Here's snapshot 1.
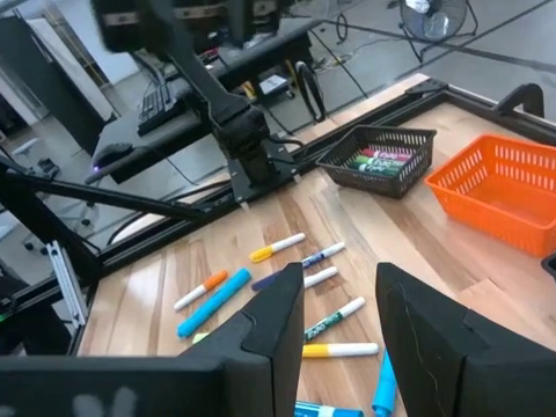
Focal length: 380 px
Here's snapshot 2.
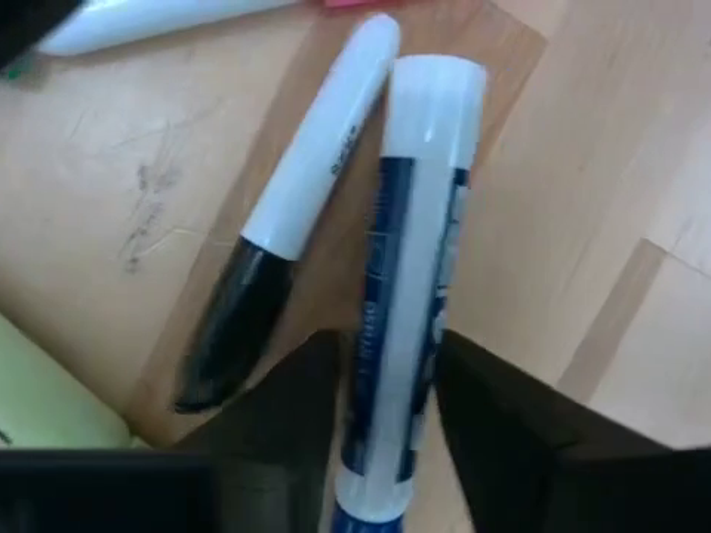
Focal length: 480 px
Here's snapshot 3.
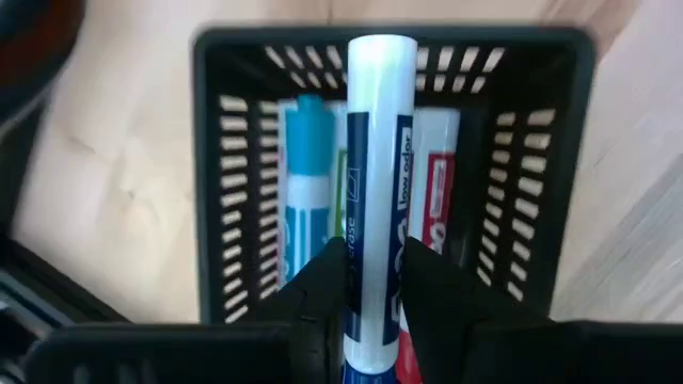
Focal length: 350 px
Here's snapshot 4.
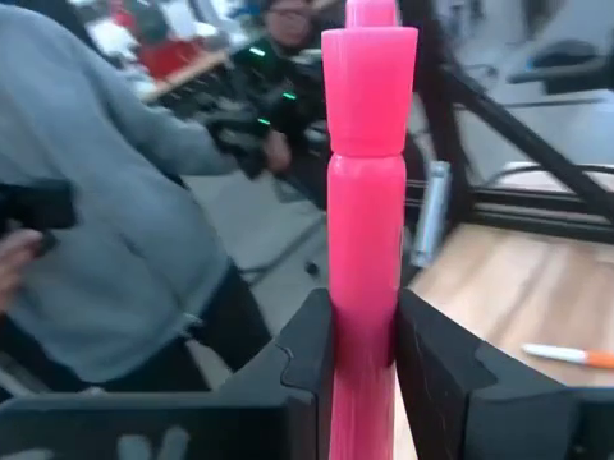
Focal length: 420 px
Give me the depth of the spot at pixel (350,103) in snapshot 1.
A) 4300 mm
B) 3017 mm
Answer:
B
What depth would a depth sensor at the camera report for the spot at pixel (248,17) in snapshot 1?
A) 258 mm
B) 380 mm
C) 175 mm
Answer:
B
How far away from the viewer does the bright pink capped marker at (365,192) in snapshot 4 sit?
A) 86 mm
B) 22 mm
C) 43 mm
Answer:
A
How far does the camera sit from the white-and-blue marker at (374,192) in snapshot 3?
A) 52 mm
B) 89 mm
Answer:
B
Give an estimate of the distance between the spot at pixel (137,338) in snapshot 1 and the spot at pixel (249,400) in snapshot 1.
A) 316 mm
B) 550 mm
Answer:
B
